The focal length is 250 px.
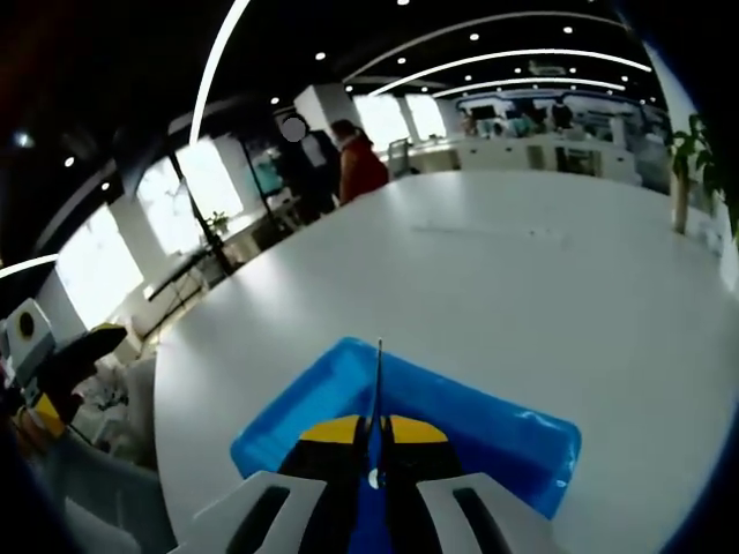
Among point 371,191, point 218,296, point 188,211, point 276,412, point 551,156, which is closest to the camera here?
point 276,412

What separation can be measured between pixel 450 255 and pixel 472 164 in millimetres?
2385

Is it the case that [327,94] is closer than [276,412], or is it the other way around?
[276,412]

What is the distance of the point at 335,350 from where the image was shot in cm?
17.0

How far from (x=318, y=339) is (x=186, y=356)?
0.293m

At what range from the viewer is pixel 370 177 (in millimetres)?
1581

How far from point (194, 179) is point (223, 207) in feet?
2.411

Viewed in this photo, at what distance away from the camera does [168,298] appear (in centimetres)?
296.2

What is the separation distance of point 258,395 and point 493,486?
24.6 cm

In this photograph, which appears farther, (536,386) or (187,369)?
(187,369)

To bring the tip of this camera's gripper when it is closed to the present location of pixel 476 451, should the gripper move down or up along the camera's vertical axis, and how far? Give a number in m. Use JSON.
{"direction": "down", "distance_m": 0.036}

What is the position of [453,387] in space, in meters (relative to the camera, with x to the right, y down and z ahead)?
(0.042, 0.048, 0.118)

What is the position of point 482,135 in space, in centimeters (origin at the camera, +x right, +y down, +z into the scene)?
(222.6, -327.1, 385.3)

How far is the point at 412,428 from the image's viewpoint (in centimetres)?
9.0

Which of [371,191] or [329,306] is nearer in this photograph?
[329,306]

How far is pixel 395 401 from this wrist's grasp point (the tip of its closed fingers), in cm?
4.8

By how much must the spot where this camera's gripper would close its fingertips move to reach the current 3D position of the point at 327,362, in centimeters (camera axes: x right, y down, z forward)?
(-3.6, -1.5, 4.0)

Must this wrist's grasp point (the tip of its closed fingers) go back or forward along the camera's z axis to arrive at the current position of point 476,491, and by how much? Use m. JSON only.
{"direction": "back", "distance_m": 0.080}

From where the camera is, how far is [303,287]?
0.402 meters

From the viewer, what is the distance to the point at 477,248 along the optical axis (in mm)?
331

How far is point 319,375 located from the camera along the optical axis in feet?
0.528

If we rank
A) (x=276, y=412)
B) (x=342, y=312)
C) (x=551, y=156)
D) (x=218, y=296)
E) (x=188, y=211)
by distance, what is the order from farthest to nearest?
(x=551, y=156) → (x=188, y=211) → (x=218, y=296) → (x=342, y=312) → (x=276, y=412)

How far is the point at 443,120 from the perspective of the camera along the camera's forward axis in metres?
4.804

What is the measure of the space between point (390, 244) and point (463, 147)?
2.366 meters

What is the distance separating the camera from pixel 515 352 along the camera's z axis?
0.584ft

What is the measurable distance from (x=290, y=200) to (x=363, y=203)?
4.973 feet

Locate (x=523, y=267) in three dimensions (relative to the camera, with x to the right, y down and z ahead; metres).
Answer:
(0.188, -0.036, 0.263)
